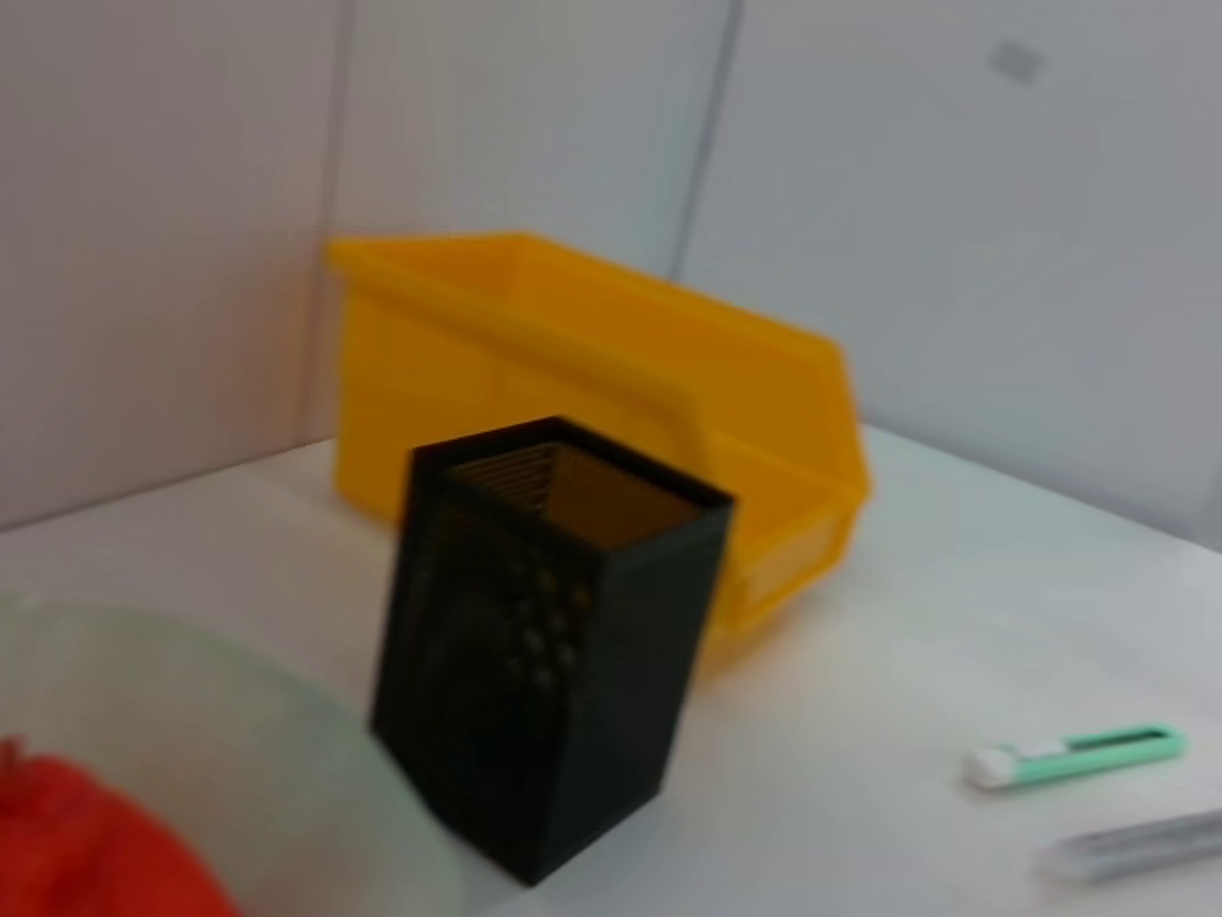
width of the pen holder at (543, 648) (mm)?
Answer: 96 mm
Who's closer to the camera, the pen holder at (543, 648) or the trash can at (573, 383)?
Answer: the pen holder
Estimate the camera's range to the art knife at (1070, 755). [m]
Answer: 0.449 m
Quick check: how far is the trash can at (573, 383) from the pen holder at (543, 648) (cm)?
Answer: 15.2 cm
